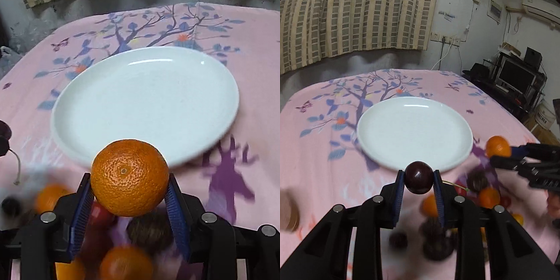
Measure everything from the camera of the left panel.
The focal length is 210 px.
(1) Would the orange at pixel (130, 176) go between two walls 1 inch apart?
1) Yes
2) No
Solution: 2) No
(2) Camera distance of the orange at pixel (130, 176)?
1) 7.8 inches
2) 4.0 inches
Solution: 2) 4.0 inches
